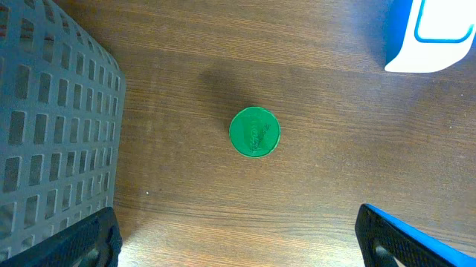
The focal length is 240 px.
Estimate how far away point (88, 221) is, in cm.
7.9
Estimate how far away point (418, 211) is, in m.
0.382
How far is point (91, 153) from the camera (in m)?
0.314
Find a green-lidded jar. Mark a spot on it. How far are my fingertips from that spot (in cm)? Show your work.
Where the fingertips would meet: at (236, 219), depth ≈ 9.5 cm
Green-lidded jar: at (254, 131), depth ≈ 31.1 cm
Forward = object depth − fingertip depth = 31.1 − 9.5 = 21.6 cm
Right of the fingertips ≈ 2.1 cm
Down from the fingertips ≈ -3.7 cm
Straight-line distance = √(forward² + right² + down²) = √(21.6² + 2.1² + (-3.7)²) = 22.0 cm
